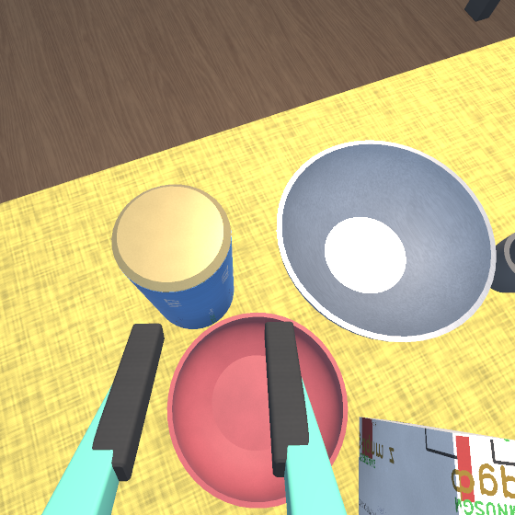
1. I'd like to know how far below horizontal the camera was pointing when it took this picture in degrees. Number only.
69
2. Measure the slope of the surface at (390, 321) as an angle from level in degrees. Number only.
44
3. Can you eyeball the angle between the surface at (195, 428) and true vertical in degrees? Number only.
52
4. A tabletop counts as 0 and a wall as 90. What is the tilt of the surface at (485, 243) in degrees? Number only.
78
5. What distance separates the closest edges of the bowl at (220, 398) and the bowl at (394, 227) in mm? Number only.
15
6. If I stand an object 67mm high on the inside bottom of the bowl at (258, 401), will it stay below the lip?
No
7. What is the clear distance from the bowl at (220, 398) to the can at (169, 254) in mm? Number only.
7
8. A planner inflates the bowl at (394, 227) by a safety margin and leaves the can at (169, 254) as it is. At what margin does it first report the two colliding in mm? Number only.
37
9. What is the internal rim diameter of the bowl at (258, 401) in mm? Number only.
119
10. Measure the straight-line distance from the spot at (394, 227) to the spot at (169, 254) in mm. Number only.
230
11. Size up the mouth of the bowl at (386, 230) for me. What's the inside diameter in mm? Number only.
165
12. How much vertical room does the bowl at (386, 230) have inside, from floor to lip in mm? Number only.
50
